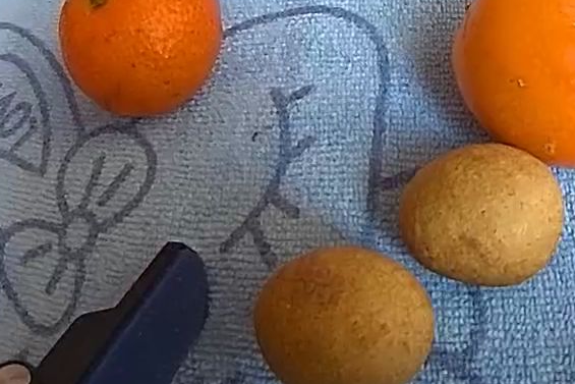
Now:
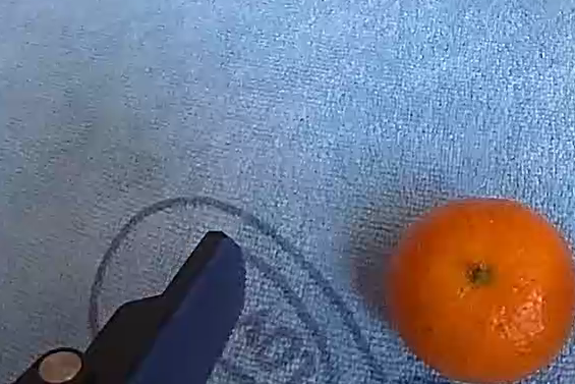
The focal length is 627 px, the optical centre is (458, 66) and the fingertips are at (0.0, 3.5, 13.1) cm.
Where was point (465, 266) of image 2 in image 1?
out of view
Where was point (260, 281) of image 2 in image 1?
[14, 72]
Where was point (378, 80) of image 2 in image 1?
out of view
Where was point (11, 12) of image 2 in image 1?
out of view
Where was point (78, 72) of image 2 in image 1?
out of view
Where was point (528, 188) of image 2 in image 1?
out of view
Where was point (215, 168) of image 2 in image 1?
[1, 0]
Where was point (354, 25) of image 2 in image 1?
out of view
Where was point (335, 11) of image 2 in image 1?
out of view
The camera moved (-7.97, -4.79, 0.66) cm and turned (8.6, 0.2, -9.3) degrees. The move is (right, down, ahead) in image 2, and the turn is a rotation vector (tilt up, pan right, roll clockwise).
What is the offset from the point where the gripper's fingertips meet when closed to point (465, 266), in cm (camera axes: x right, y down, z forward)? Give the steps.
Match in image 1: out of view, so can't triangulate
Depth by eye ≈ 11.3 cm
Right of the camera = (x - centre x) * depth / focal length = (465 - 458) * 11.3 / 627 = 0.1 cm
Down from the camera = (y - centre y) * depth / focal length = (266 - 66) * 11.3 / 627 = 3.6 cm
Offset = (right, down, depth) - fingertips = (0.1, 3.6, 11.3) - (0.0, 3.5, 13.1) = (0.1, 0.1, -1.8) cm
If I closed now, would that point be between the fingertips? yes
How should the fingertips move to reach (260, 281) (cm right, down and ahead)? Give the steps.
Match in image 1: (14, 72)
Lens distortion: too large to triangulate
Depth by eye ≈ 13.7 cm
Right of the camera ≈ -4.7 cm
Down from the camera ≈ 5.1 cm
Offset = (right, down, depth) - fingertips = (-4.7, 5.1, 13.7) - (0.0, 3.5, 13.1) = (-4.7, 1.6, 0.6) cm
If I closed now, would that point be between the fingertips? maybe
